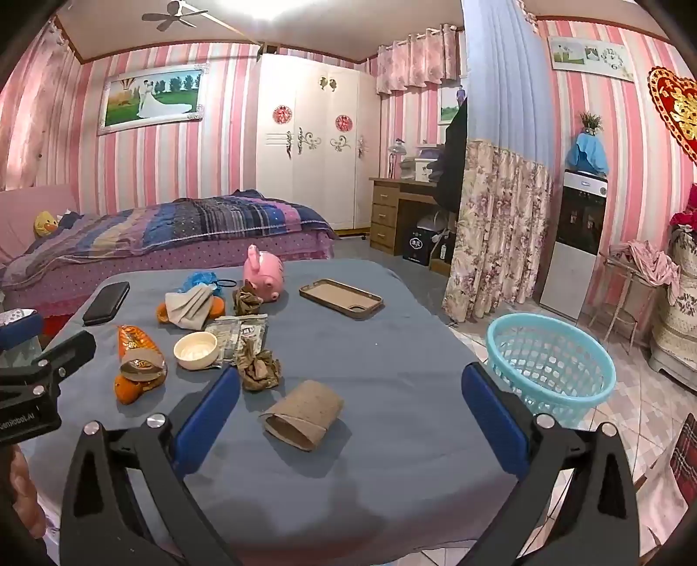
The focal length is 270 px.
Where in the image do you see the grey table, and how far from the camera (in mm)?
(392, 348), 352 mm

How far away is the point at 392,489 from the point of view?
171 millimetres

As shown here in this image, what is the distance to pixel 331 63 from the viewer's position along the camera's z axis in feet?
9.167

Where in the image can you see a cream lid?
(196, 349)

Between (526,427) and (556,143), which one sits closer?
(526,427)

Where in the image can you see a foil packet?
[238,333]

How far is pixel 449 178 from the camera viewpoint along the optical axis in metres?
1.717

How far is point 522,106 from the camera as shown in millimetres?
1015

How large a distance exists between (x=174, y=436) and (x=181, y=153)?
10.890 feet

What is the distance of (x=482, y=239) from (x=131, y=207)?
331.9cm

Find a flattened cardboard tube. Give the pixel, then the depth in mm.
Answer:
(304, 412), 208 mm

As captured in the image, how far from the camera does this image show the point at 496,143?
997 millimetres

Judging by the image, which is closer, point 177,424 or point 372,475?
point 177,424

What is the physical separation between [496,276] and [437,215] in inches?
41.73

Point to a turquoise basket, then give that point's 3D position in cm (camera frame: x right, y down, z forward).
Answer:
(550, 369), at (41.0, 17.0, 41.4)

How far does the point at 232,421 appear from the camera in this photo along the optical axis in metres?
0.222

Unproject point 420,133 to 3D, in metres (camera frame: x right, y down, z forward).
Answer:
(0.796, -1.704, 2.575)

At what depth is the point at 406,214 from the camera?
2460 mm

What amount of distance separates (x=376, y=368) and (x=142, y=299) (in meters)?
0.466

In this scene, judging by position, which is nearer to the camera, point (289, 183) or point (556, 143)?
point (556, 143)

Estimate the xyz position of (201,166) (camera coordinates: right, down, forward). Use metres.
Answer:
(-1.709, -1.375, 2.536)

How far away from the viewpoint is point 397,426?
0.234 meters
